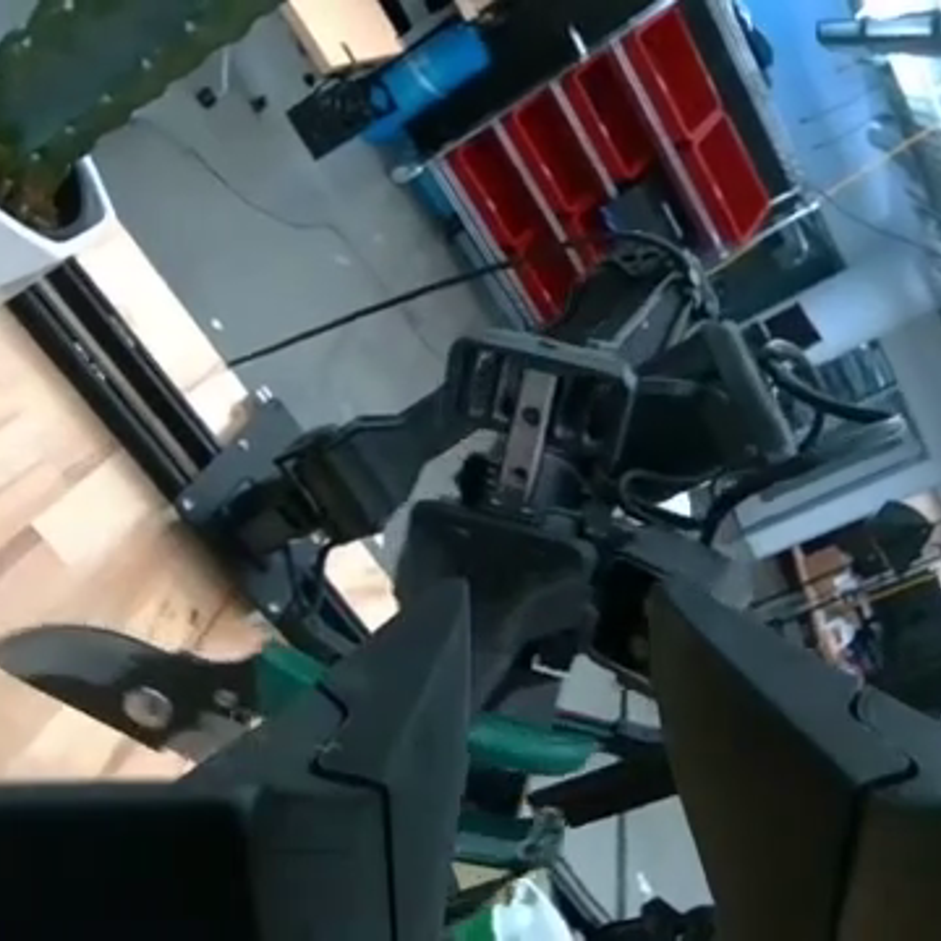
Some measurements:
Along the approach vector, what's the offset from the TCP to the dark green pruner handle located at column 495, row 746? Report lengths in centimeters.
10.0

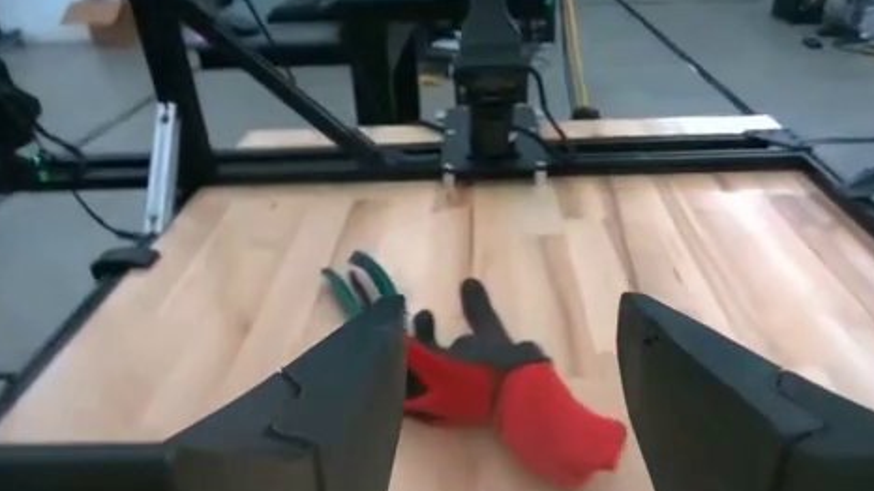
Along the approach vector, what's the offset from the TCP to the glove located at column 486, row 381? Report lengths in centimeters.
21.4

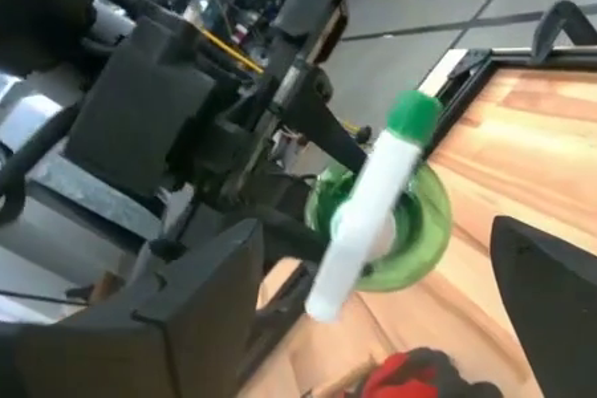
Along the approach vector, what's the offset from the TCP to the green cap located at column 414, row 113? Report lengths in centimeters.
3.5

